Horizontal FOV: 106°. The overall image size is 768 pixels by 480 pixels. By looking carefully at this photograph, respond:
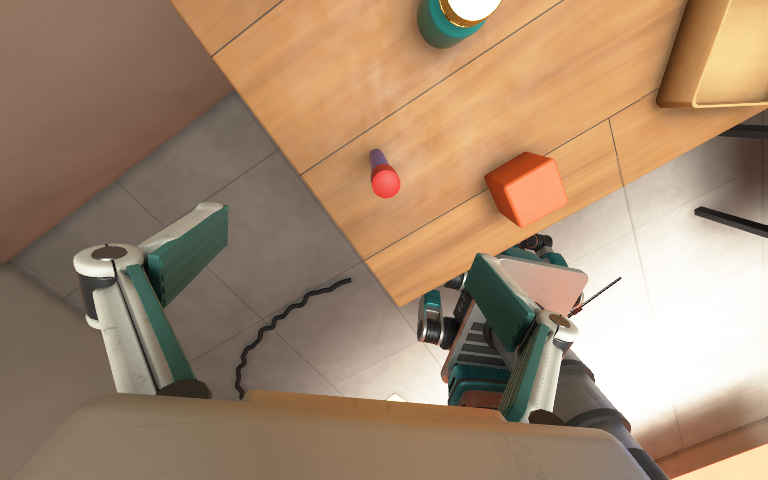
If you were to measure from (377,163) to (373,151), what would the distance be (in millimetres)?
76

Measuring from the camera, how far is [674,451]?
2.33 metres

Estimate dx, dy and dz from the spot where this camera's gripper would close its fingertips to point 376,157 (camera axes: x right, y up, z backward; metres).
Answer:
(0.008, 0.086, -0.112)

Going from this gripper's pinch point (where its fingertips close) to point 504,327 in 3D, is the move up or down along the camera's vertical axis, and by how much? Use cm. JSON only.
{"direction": "down", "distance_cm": 3.8}

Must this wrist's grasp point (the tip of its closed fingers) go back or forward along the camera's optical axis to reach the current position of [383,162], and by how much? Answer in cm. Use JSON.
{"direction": "forward", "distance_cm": 8.4}

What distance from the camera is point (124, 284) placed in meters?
0.09

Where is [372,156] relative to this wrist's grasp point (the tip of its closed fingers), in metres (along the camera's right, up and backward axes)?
(0.003, 0.092, -0.131)

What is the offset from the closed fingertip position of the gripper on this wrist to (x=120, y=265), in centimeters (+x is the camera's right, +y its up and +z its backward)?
(-6.9, -0.3, 7.9)

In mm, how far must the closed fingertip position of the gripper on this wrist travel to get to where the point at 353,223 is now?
207

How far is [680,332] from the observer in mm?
1751

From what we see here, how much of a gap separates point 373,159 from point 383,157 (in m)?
0.01

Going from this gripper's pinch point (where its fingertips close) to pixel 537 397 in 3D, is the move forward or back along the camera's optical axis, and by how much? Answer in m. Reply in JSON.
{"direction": "back", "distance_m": 0.086}

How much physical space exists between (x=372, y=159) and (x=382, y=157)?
0.01 meters

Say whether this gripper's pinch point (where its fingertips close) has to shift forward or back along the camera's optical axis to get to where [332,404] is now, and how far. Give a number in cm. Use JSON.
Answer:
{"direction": "back", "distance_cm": 11.7}

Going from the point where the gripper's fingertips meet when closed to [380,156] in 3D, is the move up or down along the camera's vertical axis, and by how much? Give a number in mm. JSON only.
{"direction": "up", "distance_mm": 88}

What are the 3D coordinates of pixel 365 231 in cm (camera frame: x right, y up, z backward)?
(-2.4, 1.1, -38.2)

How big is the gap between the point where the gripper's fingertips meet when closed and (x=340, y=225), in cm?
20.9

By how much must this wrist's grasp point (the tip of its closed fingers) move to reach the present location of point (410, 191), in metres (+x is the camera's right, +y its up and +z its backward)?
(0.049, 0.066, -0.192)

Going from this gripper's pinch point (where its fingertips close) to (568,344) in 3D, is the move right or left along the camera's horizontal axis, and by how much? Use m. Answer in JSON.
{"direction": "right", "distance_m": 0.093}

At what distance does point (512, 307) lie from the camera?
13.8cm
